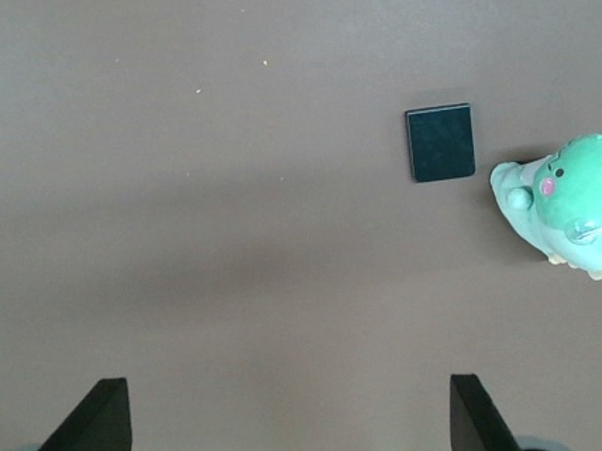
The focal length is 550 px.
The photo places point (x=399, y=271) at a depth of 65.8 centimeters.
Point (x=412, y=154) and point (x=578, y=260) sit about 21.1 centimeters from each other.
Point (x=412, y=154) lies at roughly 61.5 centimeters from the camera.
